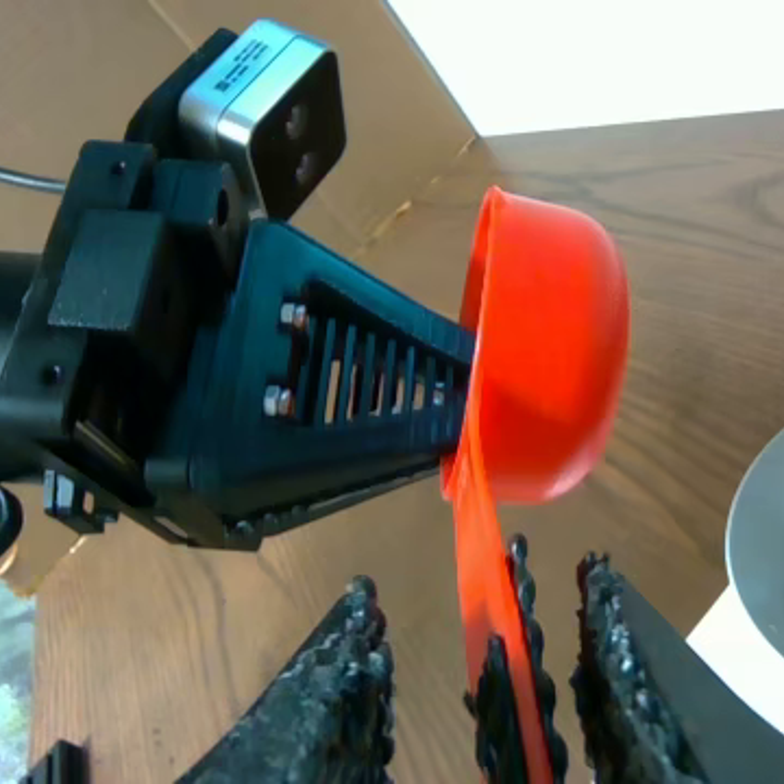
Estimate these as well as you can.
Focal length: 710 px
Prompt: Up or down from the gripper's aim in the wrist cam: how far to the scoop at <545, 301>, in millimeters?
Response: up: 33 mm

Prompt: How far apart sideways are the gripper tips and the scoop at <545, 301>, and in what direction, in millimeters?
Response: right: 15 mm

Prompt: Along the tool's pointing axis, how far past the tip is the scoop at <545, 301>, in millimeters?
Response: around 48 mm

